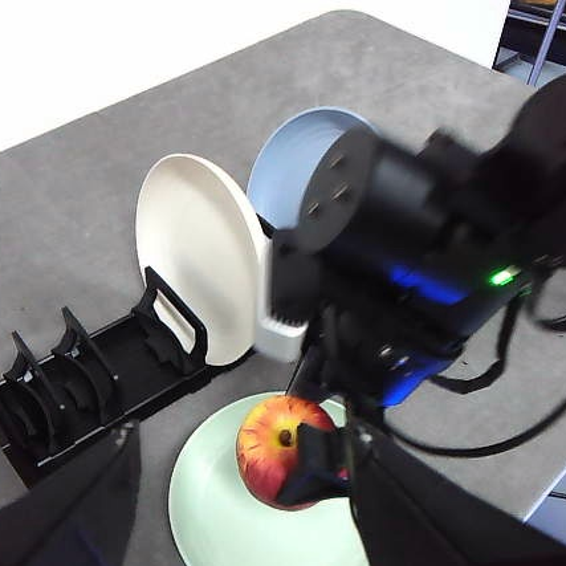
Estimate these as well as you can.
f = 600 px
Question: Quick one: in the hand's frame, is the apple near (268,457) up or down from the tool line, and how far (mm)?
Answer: Go 137 mm down.

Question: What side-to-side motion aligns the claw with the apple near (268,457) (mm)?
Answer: Close to 15 mm right.

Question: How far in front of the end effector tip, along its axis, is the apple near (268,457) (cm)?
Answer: 20 cm ahead.

